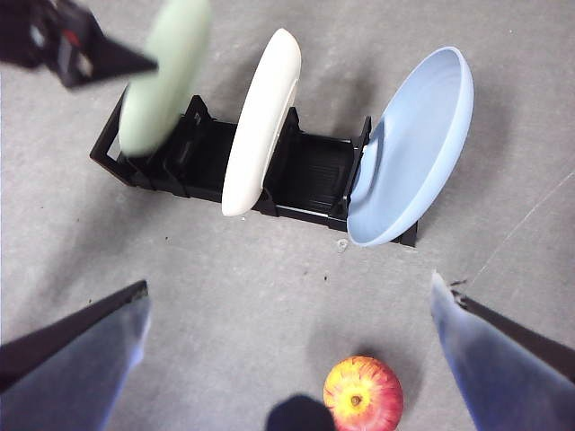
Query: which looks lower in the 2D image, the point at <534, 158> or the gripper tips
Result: the gripper tips
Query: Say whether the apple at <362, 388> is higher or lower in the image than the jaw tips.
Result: lower
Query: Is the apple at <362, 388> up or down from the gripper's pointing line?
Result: down
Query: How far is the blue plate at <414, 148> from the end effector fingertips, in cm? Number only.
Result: 31.4
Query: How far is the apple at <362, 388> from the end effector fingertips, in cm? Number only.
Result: 25.5
